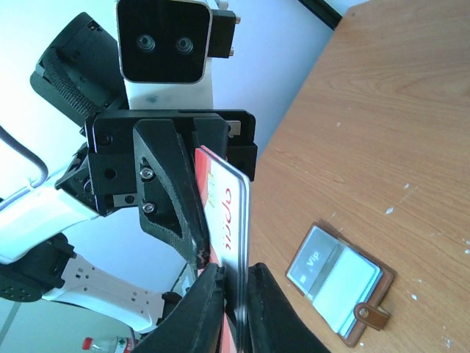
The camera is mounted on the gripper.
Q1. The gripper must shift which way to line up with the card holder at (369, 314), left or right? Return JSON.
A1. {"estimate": "right"}

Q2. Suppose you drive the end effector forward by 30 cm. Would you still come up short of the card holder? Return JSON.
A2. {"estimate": false}

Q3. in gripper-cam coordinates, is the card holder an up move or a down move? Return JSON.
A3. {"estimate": "down"}

